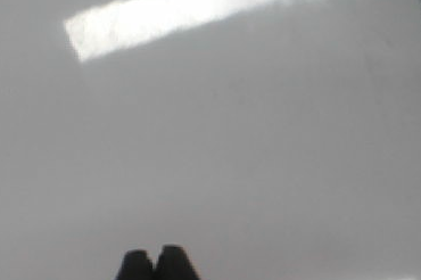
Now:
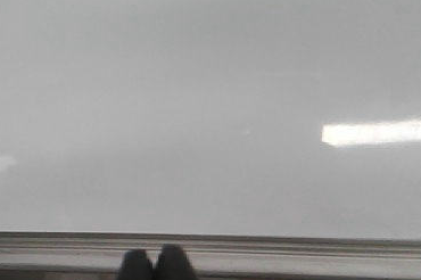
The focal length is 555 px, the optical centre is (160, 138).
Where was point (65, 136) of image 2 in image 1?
out of view
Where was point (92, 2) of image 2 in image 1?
out of view
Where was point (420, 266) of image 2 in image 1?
out of view
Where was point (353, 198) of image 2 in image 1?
out of view
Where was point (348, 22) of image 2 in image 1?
[202, 120]
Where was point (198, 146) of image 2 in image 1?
[66, 272]
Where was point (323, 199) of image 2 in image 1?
out of view
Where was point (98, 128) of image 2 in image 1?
out of view
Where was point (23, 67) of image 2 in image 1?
out of view
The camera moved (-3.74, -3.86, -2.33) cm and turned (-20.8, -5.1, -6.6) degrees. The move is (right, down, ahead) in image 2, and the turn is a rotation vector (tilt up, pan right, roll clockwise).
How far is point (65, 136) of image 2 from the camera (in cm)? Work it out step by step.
Match in image 1: out of view, so can't triangulate
Estimated depth ≈ 28.2 cm
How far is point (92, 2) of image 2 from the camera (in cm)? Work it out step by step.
Match in image 1: out of view, so can't triangulate
Estimated depth ≈ 27.4 cm
